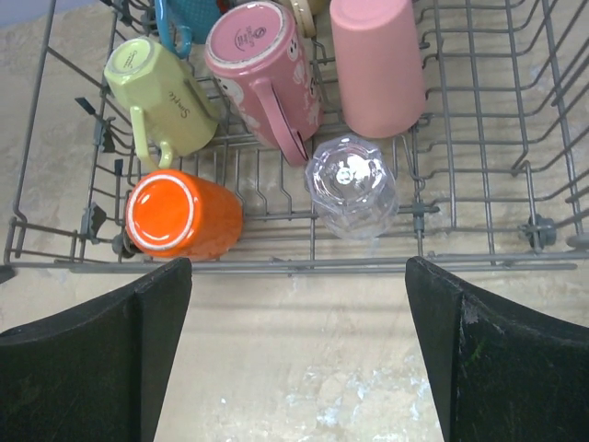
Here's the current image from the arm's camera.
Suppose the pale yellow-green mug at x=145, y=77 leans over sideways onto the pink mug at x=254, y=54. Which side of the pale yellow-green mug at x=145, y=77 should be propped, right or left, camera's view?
Right
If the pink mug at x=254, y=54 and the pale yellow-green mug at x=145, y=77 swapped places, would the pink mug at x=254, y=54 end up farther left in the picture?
Yes
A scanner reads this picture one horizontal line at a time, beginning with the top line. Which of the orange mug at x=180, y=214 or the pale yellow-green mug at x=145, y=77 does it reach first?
The pale yellow-green mug
